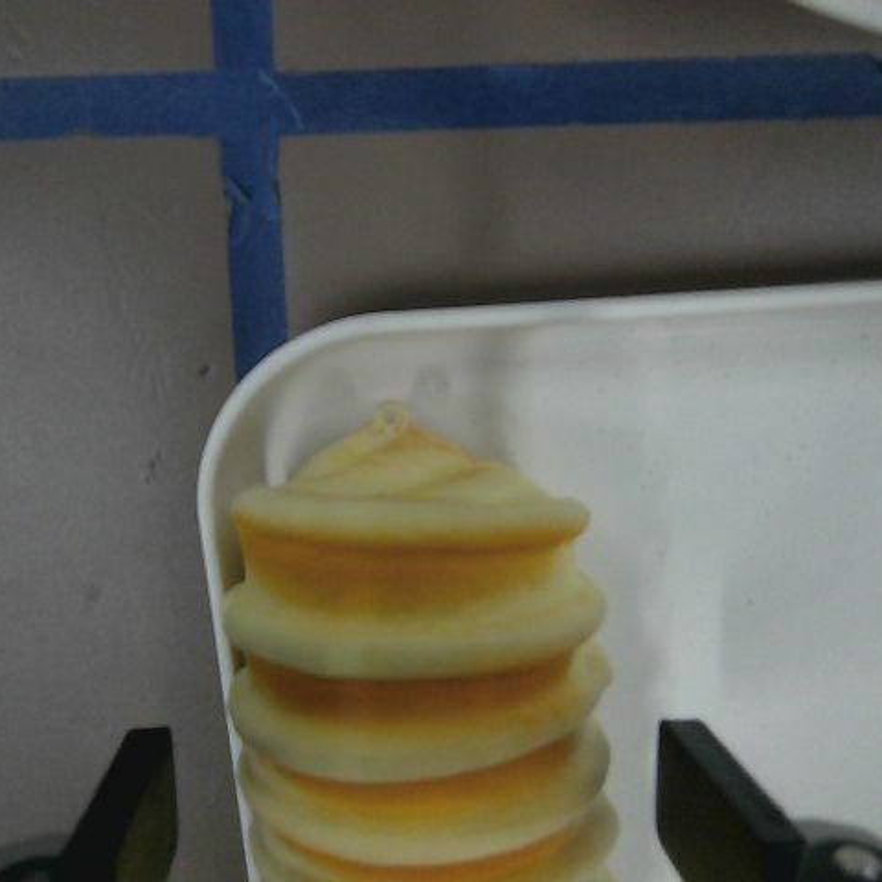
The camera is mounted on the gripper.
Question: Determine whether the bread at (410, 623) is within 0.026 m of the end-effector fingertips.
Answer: no

